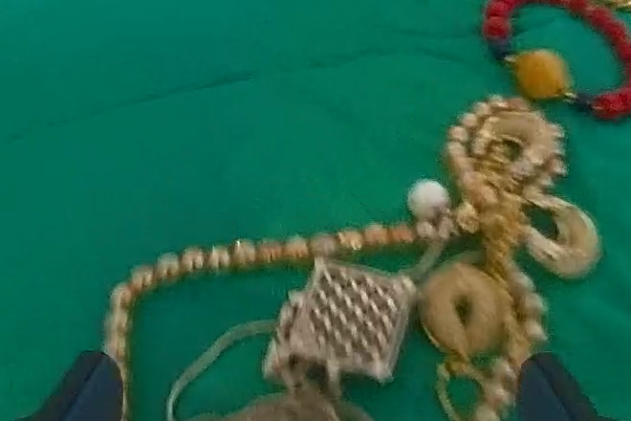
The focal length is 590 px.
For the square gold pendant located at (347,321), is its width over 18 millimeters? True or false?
True
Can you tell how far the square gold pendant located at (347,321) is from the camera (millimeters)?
138
